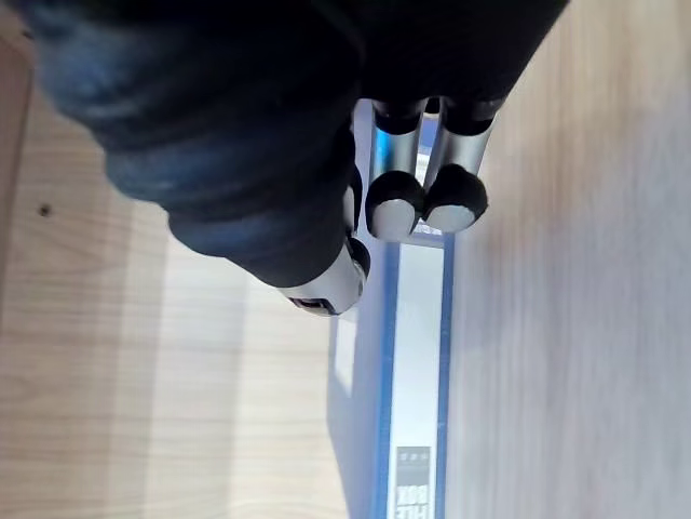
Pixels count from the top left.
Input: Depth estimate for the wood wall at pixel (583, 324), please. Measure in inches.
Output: Approximately 4.3 inches.
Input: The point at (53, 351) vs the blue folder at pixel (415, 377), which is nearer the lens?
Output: The blue folder at pixel (415, 377) is in front.
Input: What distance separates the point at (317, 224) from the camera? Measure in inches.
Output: 2.6 inches.
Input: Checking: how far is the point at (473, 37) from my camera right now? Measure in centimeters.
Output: The depth is 5.6 centimeters.
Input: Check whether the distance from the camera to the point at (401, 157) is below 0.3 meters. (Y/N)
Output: Y.
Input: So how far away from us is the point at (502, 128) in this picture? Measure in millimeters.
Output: I'd estimate 158 millimeters.
